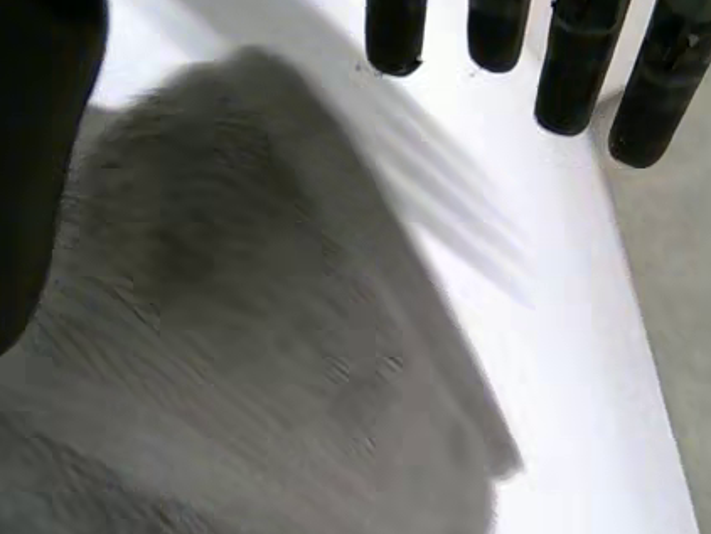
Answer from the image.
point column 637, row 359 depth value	613 mm
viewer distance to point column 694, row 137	734 mm
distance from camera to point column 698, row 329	640 mm
